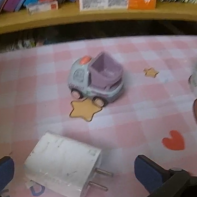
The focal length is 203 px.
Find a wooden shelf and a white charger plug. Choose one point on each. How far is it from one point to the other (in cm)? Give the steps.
Wooden shelf: pixel (102, 15), depth ~ 32.5 cm
White charger plug: pixel (63, 166), depth ~ 14.7 cm
Offset across the image ~ 21.3 cm
Depth offset = 32.5 - 14.7 = 17.8 cm
Straight-line distance = sqrt(offset across the image**2 + depth offset**2) = sqrt(21.3**2 + 17.8**2) = 27.8 cm
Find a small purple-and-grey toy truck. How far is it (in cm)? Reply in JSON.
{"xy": [95, 82], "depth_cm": 20.7}
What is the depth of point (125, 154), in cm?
18.0
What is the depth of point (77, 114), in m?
0.218
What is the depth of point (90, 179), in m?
0.150
